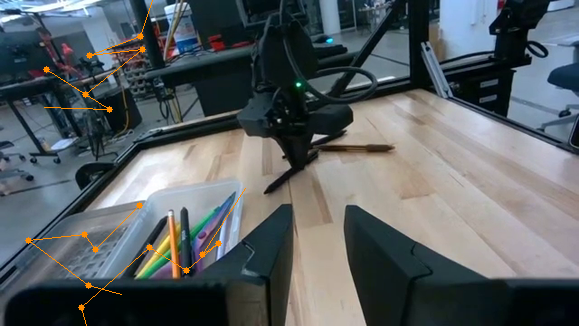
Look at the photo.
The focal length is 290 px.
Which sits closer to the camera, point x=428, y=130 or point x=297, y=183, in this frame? Point x=297, y=183.
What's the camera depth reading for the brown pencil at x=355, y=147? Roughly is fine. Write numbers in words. Fifty-one centimetres.
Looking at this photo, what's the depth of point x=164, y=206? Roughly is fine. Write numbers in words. Forty-three centimetres.
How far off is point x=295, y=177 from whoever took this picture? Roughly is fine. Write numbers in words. Forty-seven centimetres.
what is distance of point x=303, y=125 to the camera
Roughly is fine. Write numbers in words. Forty centimetres.
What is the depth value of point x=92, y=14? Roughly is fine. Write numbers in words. Four hundred sixteen centimetres.
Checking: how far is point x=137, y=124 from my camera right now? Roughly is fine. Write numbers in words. Three hundred eighty-two centimetres.
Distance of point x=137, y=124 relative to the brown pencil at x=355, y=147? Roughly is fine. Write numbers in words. Three hundred ninety-eight centimetres.
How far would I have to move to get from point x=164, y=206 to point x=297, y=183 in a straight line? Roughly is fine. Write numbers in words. Twenty centimetres.
